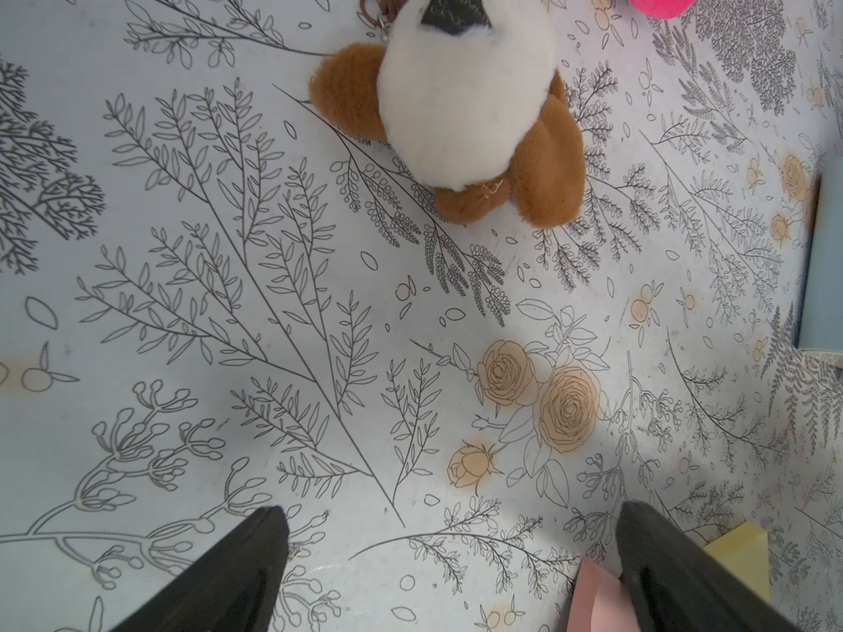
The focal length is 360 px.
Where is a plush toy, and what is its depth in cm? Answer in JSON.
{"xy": [459, 95], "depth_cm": 10.7}
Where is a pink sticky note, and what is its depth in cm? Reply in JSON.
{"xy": [600, 606], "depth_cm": 16.4}
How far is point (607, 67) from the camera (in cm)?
17.7
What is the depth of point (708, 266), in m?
0.211
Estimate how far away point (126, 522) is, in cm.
10.4
